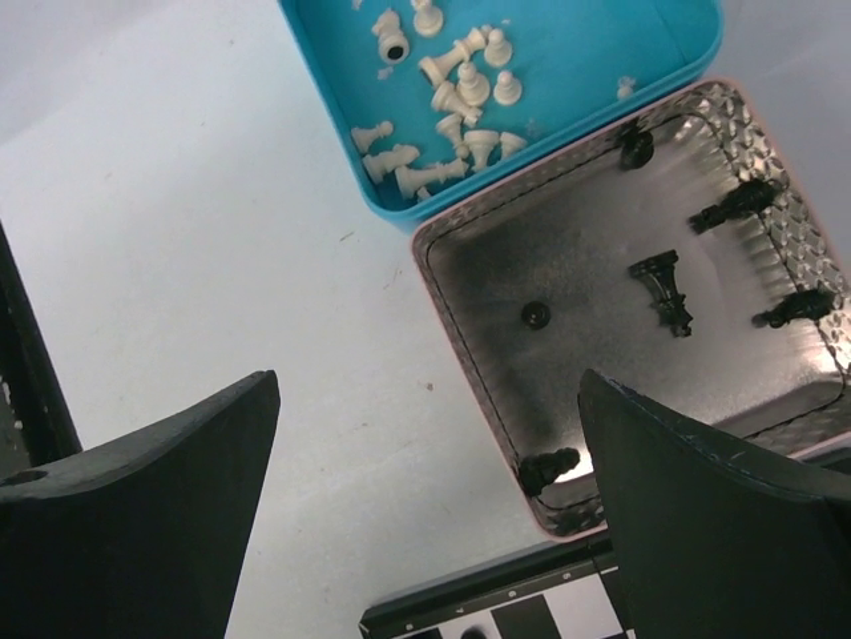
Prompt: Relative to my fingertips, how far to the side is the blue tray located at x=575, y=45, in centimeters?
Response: 8.2 cm to the right

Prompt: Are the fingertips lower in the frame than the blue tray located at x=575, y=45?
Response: yes

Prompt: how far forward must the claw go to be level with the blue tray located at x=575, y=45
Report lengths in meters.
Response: 0.222 m

